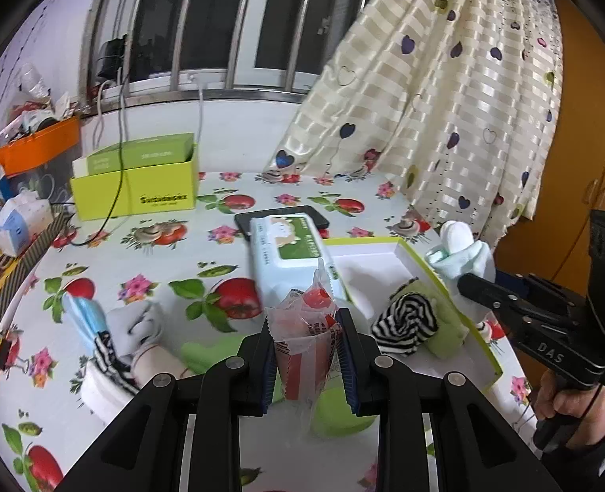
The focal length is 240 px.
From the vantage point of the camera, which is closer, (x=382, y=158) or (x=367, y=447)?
(x=367, y=447)

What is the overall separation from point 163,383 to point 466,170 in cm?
89.9

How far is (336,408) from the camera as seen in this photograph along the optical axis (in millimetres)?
142

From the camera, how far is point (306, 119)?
0.526 m

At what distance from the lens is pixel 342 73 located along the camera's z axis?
1.527ft

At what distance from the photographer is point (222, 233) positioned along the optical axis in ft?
1.261

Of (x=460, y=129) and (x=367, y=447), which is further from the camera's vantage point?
(x=460, y=129)

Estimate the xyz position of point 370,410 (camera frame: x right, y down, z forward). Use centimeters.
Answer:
(2.2, 5.3, 6.3)

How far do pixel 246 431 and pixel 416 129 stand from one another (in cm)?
75.1

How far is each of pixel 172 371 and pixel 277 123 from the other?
0.553 metres

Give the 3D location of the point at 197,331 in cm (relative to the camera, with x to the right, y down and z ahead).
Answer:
(-11.5, 9.2, 23.7)

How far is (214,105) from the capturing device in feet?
1.572

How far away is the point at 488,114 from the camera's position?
0.508 m

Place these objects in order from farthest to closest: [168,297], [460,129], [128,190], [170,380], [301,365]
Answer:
[460,129] > [128,190] > [168,297] > [301,365] > [170,380]

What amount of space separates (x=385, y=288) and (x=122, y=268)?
38.7 cm

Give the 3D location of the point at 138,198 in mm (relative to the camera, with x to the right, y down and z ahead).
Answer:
(-306, -91, 377)

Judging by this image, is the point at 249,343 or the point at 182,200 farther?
the point at 182,200

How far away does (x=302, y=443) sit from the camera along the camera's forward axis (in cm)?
16.0

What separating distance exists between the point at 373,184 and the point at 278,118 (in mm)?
288

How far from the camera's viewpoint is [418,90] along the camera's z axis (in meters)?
0.468

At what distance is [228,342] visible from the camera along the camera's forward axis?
23.0cm

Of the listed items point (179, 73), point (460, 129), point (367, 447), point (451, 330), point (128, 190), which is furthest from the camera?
point (460, 129)

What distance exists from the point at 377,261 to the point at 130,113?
657 mm
